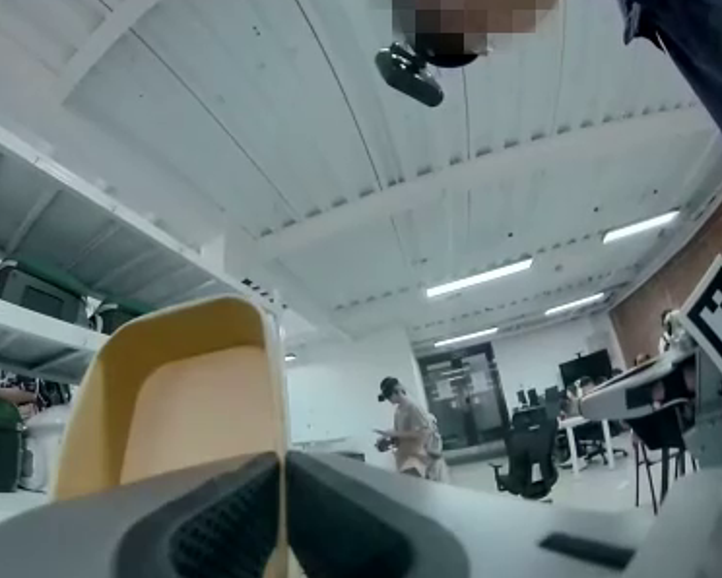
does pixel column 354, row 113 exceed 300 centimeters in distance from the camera No.
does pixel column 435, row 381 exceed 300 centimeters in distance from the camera Yes.
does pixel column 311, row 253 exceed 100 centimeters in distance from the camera Yes.
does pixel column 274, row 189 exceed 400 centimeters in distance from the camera No.
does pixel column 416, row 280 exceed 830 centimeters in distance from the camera No.
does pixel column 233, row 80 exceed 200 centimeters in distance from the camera No.
